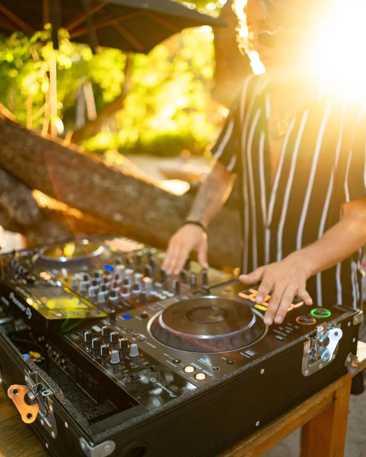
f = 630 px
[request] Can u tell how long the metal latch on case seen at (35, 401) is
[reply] 113 mm
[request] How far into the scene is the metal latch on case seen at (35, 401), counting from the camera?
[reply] 988 mm
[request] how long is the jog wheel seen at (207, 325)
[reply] 194 mm
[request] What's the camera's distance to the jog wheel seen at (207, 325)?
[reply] 1061 mm
